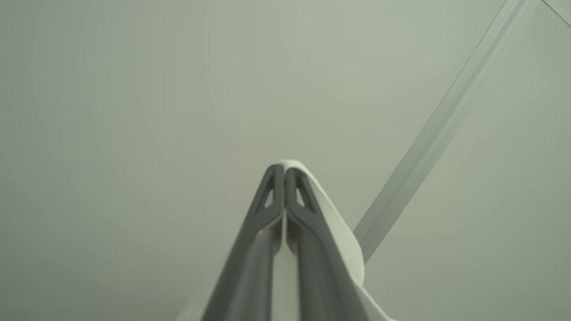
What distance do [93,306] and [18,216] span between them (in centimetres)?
20.0

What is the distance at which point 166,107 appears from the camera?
425mm

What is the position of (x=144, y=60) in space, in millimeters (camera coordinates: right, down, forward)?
(-213, -150, 401)

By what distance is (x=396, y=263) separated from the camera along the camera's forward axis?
623 millimetres

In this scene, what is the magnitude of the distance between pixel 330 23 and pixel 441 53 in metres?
0.236

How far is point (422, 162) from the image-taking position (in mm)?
579

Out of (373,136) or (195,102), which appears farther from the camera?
(373,136)

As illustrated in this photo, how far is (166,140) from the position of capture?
0.437 m

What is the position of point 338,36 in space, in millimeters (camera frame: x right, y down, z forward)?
(91, -213, 472)

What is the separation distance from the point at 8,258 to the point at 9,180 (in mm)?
137

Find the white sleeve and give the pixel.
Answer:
[346,234]

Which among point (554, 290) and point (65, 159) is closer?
point (65, 159)

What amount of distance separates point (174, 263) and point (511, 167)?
761mm

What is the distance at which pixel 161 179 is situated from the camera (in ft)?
1.469

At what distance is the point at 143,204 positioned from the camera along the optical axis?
45.0cm

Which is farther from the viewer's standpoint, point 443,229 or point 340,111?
point 443,229

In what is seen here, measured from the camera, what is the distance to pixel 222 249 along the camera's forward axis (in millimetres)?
504

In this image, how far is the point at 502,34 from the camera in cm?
55.4
